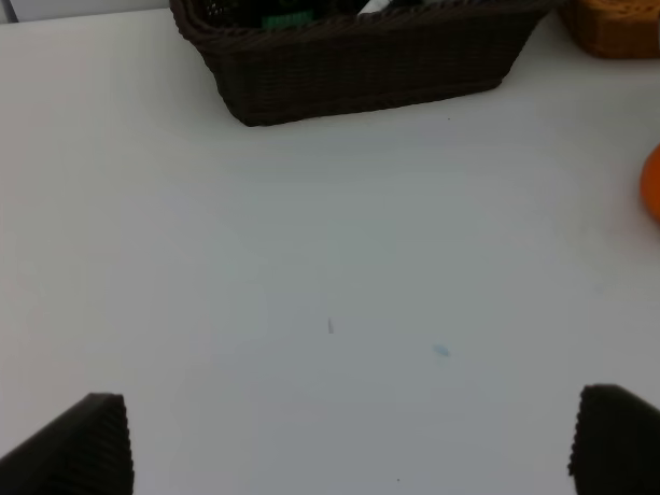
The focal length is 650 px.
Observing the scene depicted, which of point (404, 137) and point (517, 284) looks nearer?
point (517, 284)

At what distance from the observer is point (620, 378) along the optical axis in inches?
16.26

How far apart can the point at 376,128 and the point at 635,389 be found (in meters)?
0.270

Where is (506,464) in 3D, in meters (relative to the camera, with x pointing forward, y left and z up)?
(0.380, -0.101, -0.124)

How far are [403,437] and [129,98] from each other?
0.355m

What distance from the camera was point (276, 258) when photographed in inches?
18.08

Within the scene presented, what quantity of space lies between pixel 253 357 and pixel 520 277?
0.627ft

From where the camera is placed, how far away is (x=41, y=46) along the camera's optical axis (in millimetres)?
584

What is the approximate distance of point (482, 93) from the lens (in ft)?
1.843

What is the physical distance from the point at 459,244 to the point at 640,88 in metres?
0.242

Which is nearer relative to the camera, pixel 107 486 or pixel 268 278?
pixel 107 486

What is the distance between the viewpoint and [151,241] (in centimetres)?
46.5

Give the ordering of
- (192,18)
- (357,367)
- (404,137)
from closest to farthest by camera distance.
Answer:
(357,367)
(192,18)
(404,137)

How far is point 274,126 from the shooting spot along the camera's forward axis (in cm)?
53.3

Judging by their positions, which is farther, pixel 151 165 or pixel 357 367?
pixel 151 165

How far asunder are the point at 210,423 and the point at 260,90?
0.814 ft

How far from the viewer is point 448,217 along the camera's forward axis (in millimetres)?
484

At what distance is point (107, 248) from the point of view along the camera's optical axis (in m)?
0.461

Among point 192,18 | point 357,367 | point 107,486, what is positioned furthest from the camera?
point 192,18

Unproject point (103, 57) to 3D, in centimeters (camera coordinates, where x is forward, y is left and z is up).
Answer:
(57.7, 19.8, 16.7)

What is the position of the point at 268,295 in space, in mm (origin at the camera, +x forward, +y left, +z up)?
(442, 42, -32)

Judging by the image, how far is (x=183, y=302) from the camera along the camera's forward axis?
437mm

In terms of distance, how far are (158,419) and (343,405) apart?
0.362 ft
